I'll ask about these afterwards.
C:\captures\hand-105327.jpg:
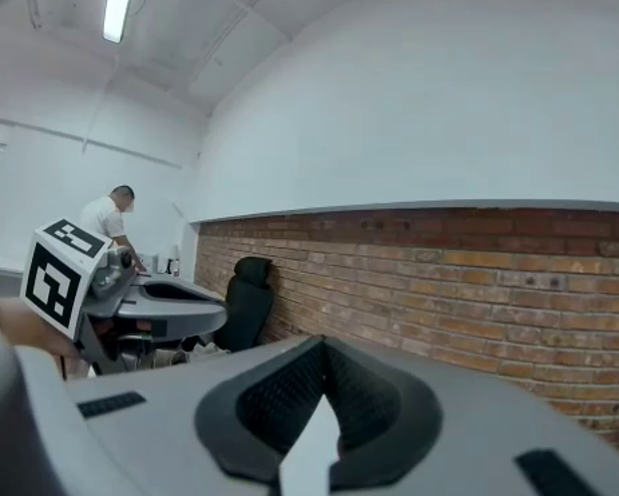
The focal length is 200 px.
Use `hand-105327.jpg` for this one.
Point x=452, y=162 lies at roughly 19.2 inches from the camera.
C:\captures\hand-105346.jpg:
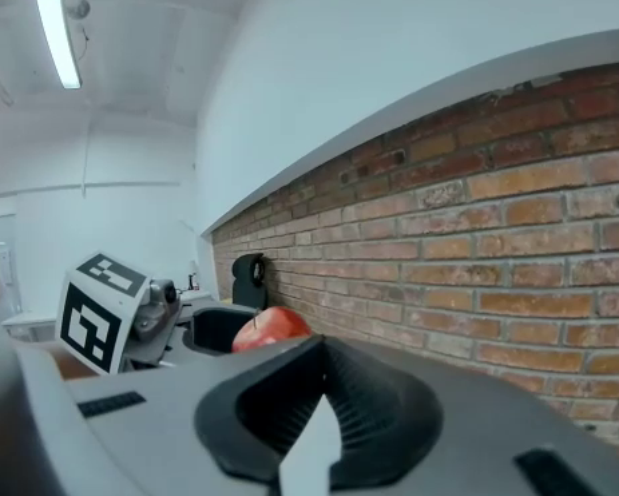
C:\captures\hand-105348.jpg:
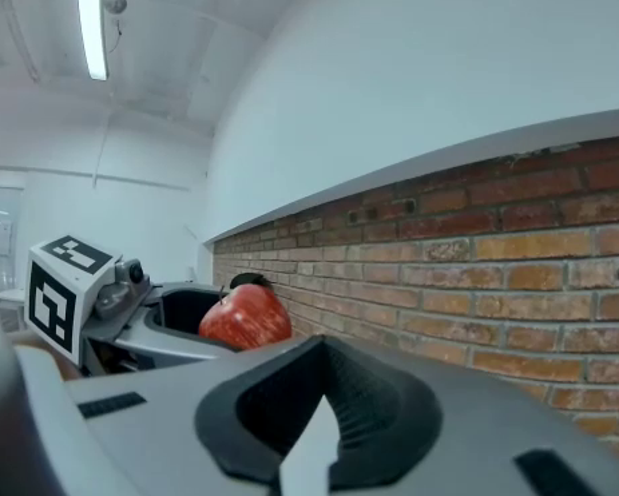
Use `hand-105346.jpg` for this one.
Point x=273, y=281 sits 41.0 inches from the camera.
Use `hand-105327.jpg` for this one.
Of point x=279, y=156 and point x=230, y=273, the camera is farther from point x=230, y=273.
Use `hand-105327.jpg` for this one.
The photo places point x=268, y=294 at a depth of 41.2 inches.
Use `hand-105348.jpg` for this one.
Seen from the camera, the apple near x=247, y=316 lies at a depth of 5.8 inches.
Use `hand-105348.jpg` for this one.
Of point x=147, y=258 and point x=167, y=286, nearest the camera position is point x=167, y=286.
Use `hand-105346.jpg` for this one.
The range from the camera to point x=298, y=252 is 32.6 inches.
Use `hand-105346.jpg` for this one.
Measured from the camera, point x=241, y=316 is 8.7 inches away.
